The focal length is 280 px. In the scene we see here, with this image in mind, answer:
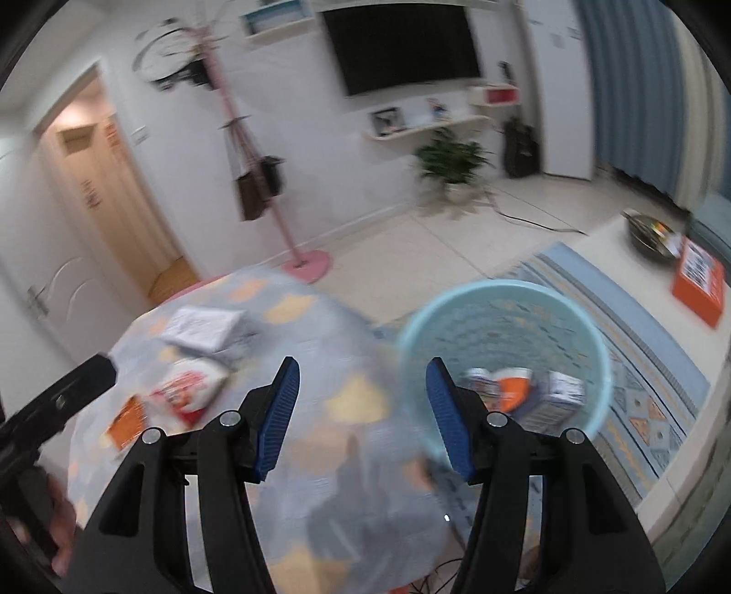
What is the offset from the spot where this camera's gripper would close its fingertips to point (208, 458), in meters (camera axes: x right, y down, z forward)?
(-0.041, 0.005, -0.074)

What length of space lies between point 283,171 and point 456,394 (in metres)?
1.715

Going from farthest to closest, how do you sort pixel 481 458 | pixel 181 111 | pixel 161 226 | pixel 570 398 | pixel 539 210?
1. pixel 161 226
2. pixel 539 210
3. pixel 181 111
4. pixel 570 398
5. pixel 481 458

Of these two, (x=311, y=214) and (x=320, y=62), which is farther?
(x=311, y=214)

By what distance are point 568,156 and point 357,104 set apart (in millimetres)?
1722

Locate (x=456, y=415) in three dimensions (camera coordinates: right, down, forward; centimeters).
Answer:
(2.9, 3.8, 8.1)

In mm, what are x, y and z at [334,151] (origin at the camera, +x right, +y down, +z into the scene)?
(-188, -896, 1545)

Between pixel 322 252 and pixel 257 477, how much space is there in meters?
1.754

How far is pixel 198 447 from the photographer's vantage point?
0.192 ft

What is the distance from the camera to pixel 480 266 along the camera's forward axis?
1.338 m

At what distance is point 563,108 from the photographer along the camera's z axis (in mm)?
1371

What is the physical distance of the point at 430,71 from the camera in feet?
4.352

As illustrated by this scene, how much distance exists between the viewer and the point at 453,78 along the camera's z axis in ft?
4.562

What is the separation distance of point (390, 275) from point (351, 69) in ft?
4.046

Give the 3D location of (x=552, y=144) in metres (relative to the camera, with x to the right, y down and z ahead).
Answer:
(1.516, -1.242, 1.641)

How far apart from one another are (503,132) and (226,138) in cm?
202.0

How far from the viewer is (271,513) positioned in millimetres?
153

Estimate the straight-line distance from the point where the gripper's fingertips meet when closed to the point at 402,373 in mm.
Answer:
132

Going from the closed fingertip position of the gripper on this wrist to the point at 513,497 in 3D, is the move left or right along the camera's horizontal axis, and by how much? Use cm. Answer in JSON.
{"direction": "right", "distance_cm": 3.2}

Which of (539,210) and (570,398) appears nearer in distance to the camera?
(570,398)

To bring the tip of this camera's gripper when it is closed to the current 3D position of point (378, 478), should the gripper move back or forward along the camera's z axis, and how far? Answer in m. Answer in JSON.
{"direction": "forward", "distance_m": 0.033}

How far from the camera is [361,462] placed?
171 mm

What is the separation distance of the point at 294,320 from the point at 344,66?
1619 mm

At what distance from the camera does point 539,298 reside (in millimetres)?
329

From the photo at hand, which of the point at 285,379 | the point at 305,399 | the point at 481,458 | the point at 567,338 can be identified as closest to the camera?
the point at 481,458

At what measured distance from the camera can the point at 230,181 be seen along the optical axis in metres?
1.430

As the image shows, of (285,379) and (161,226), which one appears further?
(161,226)
